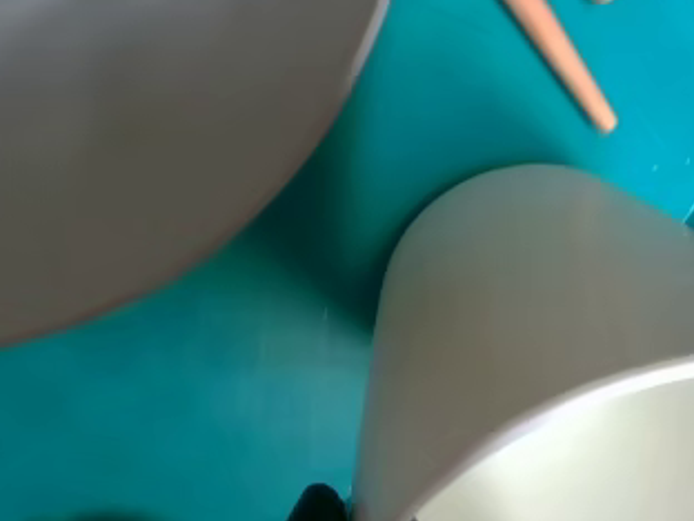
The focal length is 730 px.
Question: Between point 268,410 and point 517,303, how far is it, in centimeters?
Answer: 7.6 cm

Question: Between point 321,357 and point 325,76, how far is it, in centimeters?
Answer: 7.7 cm

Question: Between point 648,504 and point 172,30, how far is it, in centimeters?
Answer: 11.9 cm

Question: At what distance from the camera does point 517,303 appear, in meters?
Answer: 0.098 m

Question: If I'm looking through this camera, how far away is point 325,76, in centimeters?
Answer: 9.1 cm

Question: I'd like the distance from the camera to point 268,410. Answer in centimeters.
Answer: 15.6 cm

